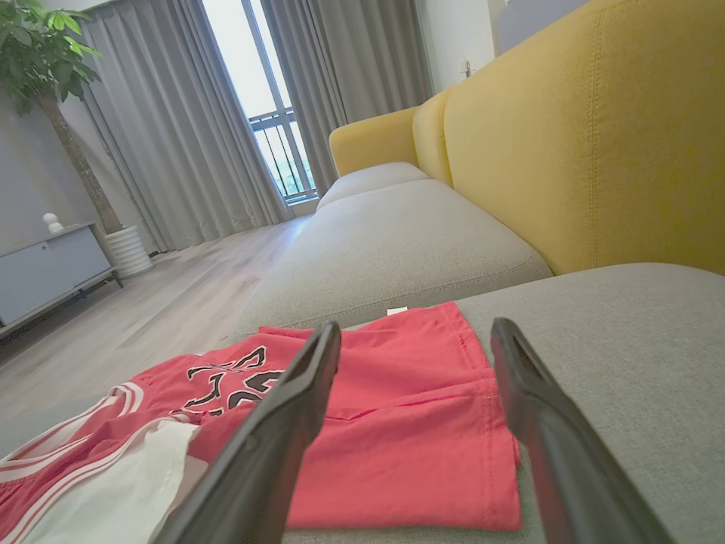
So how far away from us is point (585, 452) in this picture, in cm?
Relative to the camera, point (585, 452) sits at a depth of 6.2 cm.
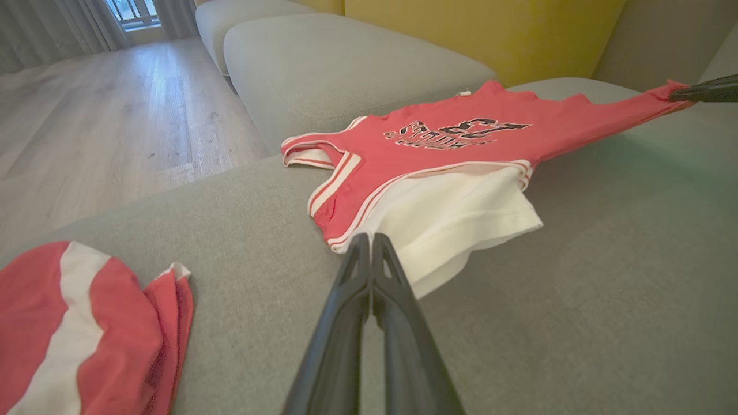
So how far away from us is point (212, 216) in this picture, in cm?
Relative to the camera, point (212, 216) sits at a depth of 28.4 cm.
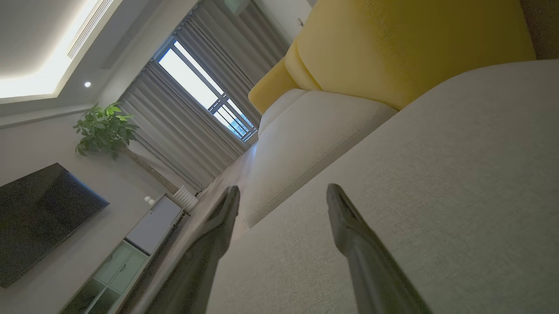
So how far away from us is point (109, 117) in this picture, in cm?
Relative to the camera, point (109, 117) sits at a depth of 290.8 cm.
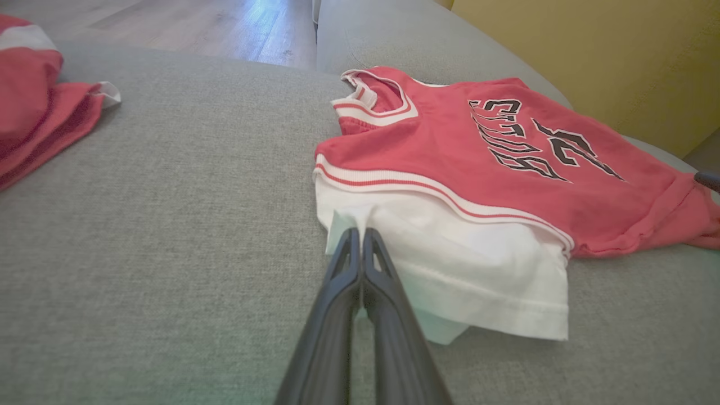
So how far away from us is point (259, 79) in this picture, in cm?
Relative to the camera, point (259, 79) sits at a depth of 25.4 cm.
